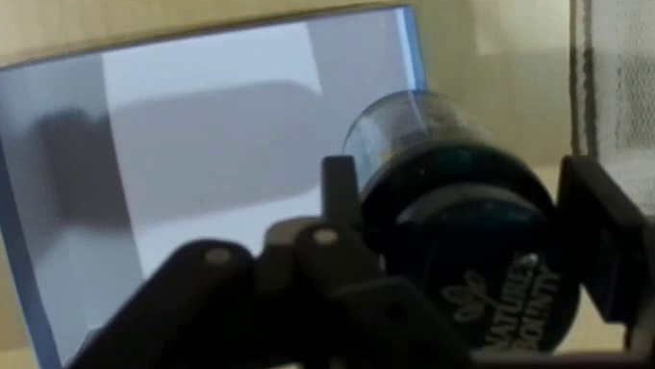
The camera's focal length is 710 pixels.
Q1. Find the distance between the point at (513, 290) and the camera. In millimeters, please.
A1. The depth is 143 millimeters.

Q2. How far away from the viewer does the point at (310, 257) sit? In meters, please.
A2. It's roughly 0.12 meters from the lens.

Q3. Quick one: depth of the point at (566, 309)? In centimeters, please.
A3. About 15 centimeters.

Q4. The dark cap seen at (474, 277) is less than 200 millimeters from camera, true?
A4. yes

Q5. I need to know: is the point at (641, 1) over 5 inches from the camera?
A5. yes

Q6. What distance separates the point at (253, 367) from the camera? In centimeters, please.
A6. That's 12 centimeters.

